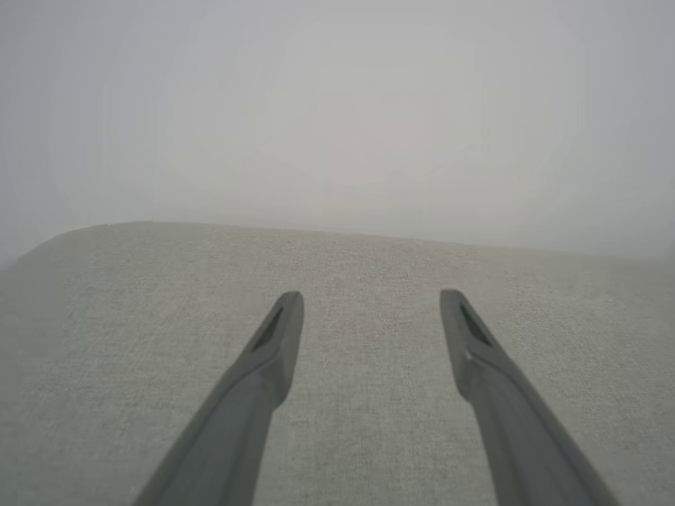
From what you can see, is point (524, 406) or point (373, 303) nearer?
point (524, 406)

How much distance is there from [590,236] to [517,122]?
287 millimetres

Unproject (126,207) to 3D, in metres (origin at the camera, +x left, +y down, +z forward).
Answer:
(0.319, -0.069, 0.554)

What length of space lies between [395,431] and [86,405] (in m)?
0.180

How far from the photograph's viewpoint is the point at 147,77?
0.460 metres

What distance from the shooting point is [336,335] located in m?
0.259

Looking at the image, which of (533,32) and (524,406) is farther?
(533,32)

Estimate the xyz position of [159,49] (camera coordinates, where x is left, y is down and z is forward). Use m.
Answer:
(0.221, -0.254, 0.442)

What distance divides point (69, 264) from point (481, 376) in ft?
1.295

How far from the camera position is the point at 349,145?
1.662ft

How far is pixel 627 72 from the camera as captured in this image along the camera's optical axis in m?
0.453

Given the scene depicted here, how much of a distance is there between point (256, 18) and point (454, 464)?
49.3cm

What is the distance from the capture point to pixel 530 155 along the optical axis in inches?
20.43

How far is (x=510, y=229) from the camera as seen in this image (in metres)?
0.586

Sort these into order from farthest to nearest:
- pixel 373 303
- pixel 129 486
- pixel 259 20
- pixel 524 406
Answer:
pixel 259 20 → pixel 373 303 → pixel 129 486 → pixel 524 406

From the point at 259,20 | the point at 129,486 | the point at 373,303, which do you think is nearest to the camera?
the point at 129,486

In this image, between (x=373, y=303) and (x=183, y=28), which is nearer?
(x=373, y=303)

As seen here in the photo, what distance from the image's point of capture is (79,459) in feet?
0.618

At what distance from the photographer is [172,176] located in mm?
529

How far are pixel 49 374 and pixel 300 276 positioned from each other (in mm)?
181

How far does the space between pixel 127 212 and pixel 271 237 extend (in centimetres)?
30.3

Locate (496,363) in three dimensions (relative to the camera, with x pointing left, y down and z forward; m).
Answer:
(-0.034, 0.024, 0.072)

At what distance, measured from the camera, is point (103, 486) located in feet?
0.582
